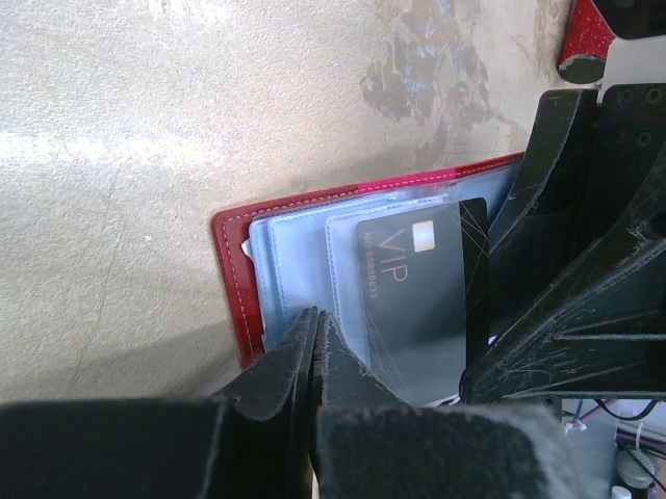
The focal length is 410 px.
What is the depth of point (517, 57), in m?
0.29
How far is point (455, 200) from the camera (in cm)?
15.9
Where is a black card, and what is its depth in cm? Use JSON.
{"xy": [421, 257], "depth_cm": 15.3}
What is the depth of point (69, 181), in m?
0.10
